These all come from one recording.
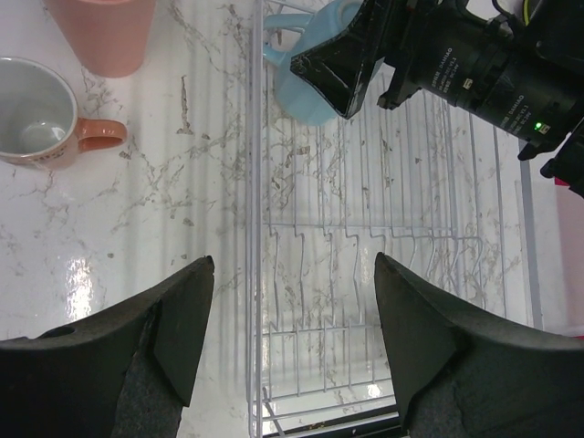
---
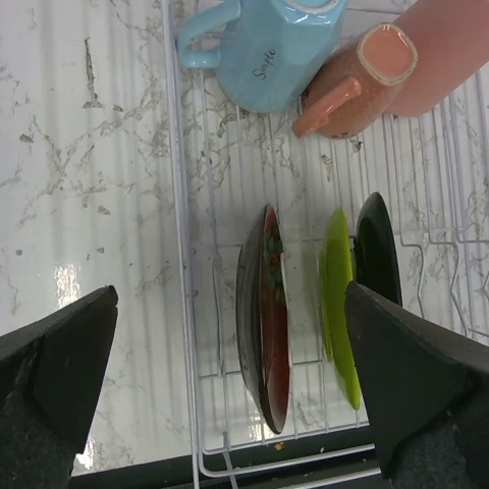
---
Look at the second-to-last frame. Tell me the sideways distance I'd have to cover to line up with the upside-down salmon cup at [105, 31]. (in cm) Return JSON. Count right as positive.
{"right_cm": -13.4}
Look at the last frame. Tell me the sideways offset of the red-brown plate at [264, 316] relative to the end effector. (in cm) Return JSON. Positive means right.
{"right_cm": 1.8}
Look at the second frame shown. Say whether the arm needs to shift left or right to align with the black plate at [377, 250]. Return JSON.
{"answer": "right"}
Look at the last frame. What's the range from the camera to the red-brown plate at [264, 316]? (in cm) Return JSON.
{"answer_cm": 21.8}
